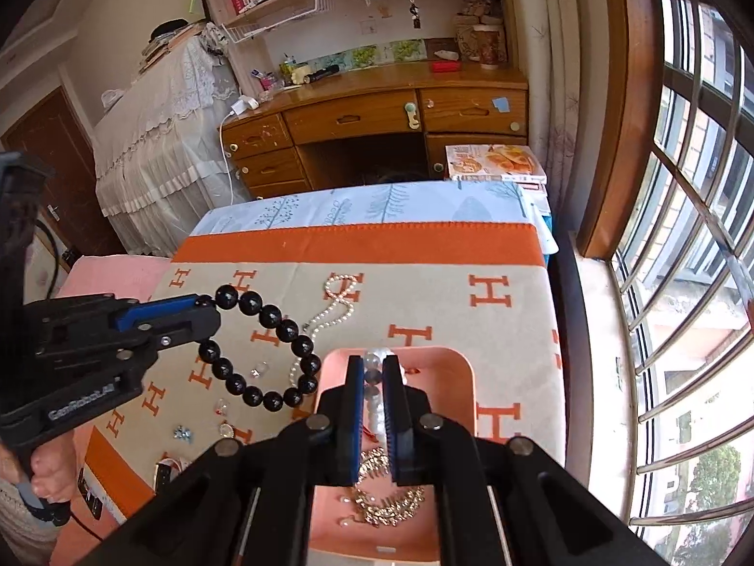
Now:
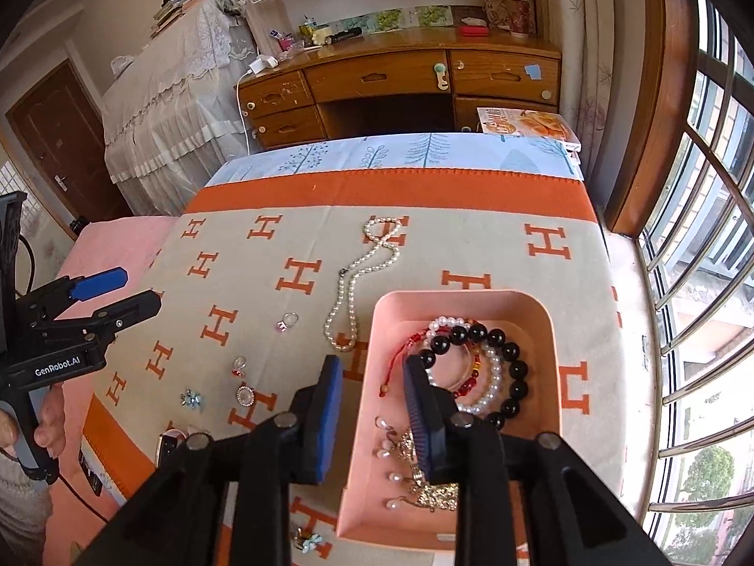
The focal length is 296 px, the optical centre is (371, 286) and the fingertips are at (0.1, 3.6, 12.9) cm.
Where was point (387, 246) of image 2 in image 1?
[343, 303]
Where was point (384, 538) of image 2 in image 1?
[339, 548]
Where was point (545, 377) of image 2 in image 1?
[467, 422]
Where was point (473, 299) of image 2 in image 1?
[406, 355]
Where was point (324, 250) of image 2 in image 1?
[290, 306]
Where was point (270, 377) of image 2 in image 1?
[246, 416]
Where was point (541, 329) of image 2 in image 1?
[464, 380]
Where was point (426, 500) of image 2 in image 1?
[371, 519]
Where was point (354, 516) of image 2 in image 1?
[315, 530]
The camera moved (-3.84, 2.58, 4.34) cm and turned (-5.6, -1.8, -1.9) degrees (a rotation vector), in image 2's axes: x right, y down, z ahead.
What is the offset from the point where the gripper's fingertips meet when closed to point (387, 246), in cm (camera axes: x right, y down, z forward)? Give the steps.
Same point in image 1: (343, 303)
Lens distortion: small
Corrected for the turn = (343, 303) rotated by (5.6, 1.8, 1.9) degrees = (352, 273)
Shift in x = 352 - 387 = -35 px
Pixels from centre = 352 - 371 = -19 px
Depth = (focal length * move right - pixels from centre * move ahead) / shift = (296 * (-3.84) - (-19) * 4.34) / (-35) = (-1136.64 - (-82.46)) / (-35) = -1054.18 / (-35) = 30.1 cm
Right of the camera = (x - centre x) * depth / focal length = (387 - 371) * 30.1 / 296 = 1.6 cm
Down from the camera = (y - centre y) * depth / focal length = (246 - 286) * 30.1 / 296 = -4.1 cm
From the fingertips = (right, down, depth) - fingertips = (1.6, -4.1, 30.1) - (0.1, 3.6, 12.9) = (1.5, -7.7, 17.2) cm
Would the fingertips close on that exact spot? no
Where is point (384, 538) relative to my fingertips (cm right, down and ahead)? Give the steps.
Same point in image 1: (339, 548)
Lens distortion: too large to triangulate
Estimated depth ≈ 13.4 cm
Right of the camera ≈ 0.8 cm
Down from the camera ≈ 15.7 cm
From the fingertips = (right, down, depth) - fingertips = (0.8, 15.7, 13.4) - (0.1, 3.6, 12.9) = (0.7, 12.1, 0.5) cm
Would the fingertips close on that exact spot? no
